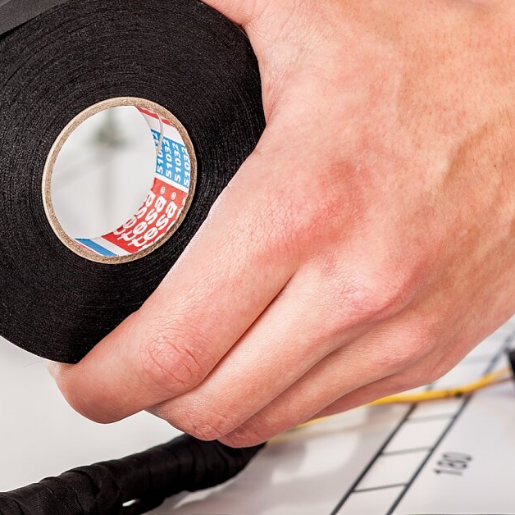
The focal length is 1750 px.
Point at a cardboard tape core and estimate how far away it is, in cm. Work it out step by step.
Pixel: (157, 195)
Edge pixels: (97, 262), (171, 113)
Apparent size = sqrt((171 - 97)**2 + (262 - 113)**2) = 166 px
Real size ~ 4.3 cm
Distance from the camera = focal length * real size / apparent size = 1750 * 4.3 / 166 = 45.3 cm
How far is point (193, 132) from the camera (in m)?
0.441
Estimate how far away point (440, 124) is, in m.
0.424
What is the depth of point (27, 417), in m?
0.519
